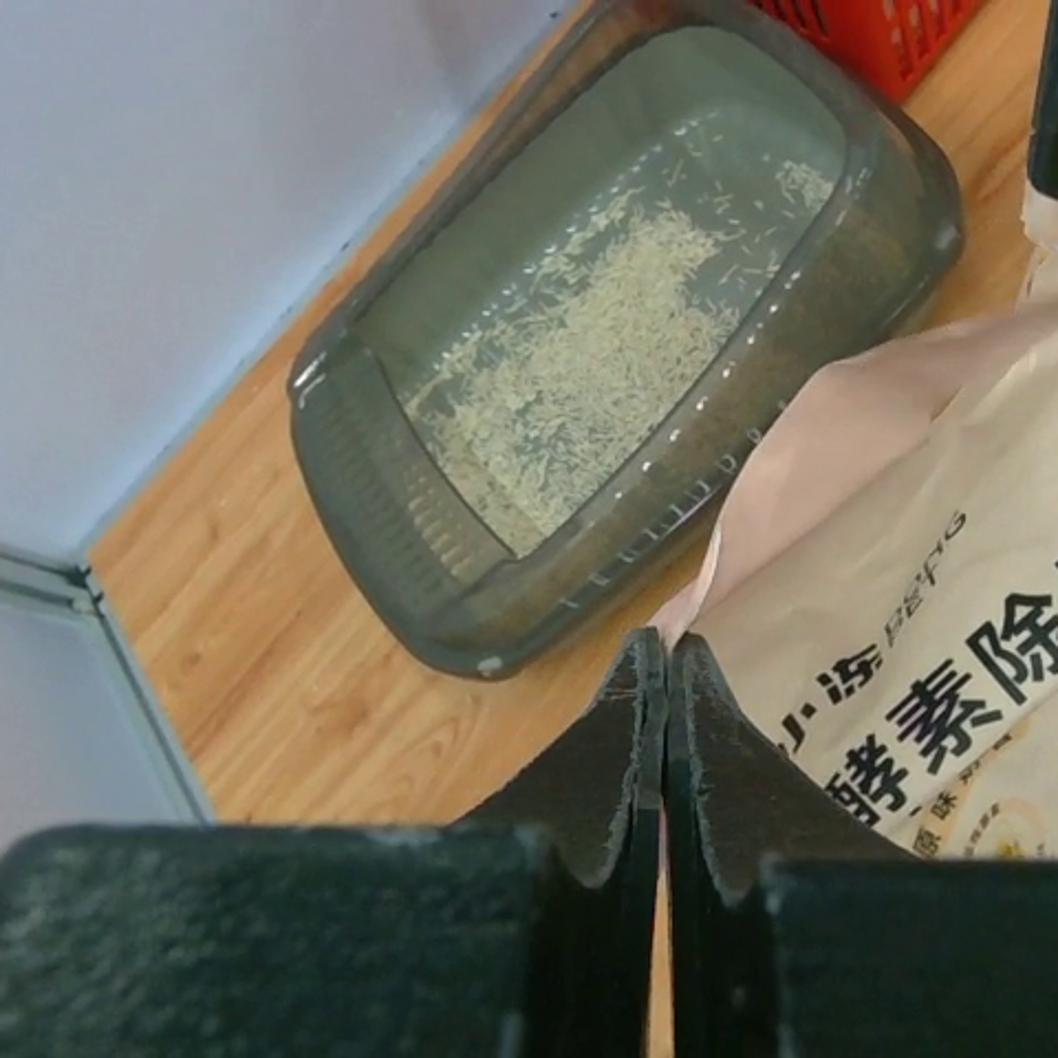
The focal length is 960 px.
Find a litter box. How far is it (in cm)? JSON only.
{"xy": [686, 236], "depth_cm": 56.0}
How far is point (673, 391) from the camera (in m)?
0.529
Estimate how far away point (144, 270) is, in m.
0.629
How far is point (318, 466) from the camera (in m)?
0.523
